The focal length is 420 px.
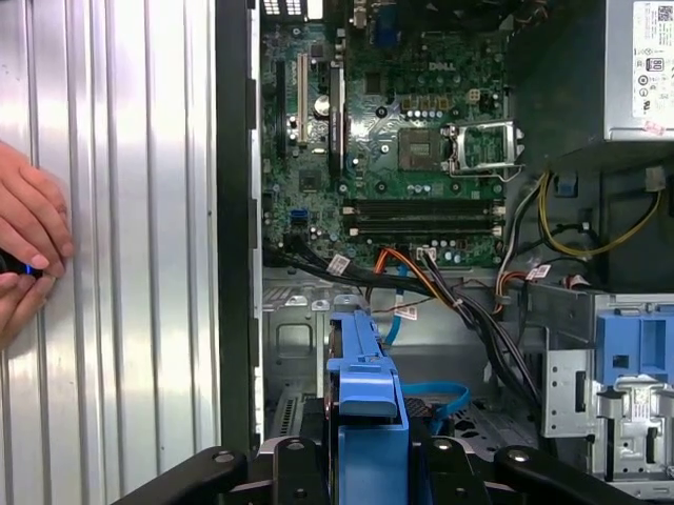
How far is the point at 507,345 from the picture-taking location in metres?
0.345

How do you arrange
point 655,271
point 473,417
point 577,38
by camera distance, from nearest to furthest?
point 577,38 < point 655,271 < point 473,417

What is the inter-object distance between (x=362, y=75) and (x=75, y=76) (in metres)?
0.296

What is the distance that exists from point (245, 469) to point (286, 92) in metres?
0.373

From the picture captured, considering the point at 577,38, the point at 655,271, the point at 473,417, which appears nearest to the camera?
the point at 577,38

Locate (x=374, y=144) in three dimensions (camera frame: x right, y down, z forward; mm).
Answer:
(40, -113, 417)

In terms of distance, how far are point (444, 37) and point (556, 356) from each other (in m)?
0.321

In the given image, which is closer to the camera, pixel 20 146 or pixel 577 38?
pixel 577 38

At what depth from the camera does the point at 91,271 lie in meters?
0.434

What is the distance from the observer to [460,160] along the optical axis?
41.4cm

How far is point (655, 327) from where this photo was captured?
27.5 cm

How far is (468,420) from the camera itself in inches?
16.15

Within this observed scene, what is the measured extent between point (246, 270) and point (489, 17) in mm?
291

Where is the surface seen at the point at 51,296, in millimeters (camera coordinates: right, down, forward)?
(-296, 41, 432)

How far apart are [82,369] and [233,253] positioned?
0.293m

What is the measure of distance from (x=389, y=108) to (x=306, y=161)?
98 millimetres

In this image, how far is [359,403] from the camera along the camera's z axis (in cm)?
12.7

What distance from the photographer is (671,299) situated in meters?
0.277

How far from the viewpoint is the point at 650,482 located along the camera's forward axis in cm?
28.8

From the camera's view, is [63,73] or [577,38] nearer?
[577,38]

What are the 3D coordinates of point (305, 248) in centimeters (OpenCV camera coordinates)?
(-2.5, -0.7, 36.0)

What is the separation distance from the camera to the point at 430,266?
1.255ft
